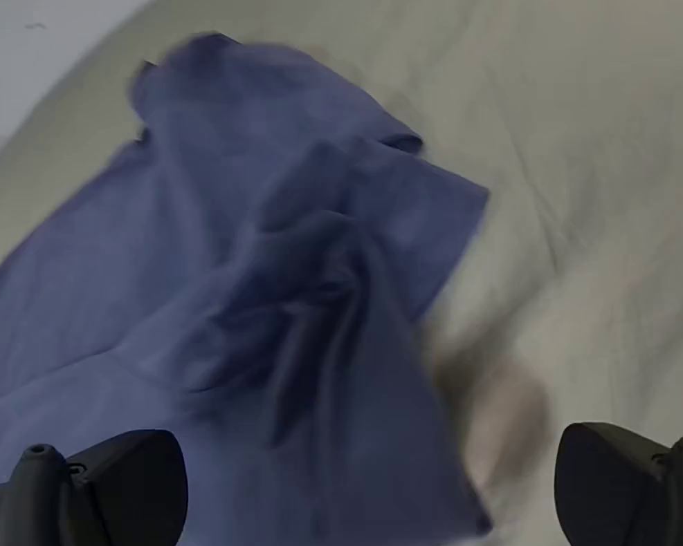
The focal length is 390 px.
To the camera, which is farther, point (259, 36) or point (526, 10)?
point (259, 36)

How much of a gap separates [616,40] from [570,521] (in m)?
0.254

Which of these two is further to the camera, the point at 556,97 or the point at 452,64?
the point at 452,64

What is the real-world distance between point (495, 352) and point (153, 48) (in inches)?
23.42

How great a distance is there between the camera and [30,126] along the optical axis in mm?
732

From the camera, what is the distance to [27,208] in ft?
1.465

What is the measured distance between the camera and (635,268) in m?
0.130

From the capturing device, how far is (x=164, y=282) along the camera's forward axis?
0.232 meters

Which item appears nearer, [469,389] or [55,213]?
[469,389]

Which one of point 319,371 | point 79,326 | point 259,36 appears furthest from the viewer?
point 259,36

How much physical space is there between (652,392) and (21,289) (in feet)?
1.736

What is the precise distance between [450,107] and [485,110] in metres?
0.020

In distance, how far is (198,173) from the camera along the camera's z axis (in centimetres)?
24.5

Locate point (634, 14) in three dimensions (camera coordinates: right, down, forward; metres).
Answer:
(0.193, -0.171, 0.174)

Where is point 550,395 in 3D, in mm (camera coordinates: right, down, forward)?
(77, 47, 128)

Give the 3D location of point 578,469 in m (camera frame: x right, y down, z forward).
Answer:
(0.065, 0.056, 0.088)

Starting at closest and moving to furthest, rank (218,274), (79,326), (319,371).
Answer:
1. (319,371)
2. (218,274)
3. (79,326)

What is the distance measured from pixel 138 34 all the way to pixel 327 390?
726 millimetres

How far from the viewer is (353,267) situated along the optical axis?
17.9cm

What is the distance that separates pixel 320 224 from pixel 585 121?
14.5 cm

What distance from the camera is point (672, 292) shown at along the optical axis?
12.0cm

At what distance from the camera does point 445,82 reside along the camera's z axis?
0.690 ft

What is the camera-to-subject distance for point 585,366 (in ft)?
0.415
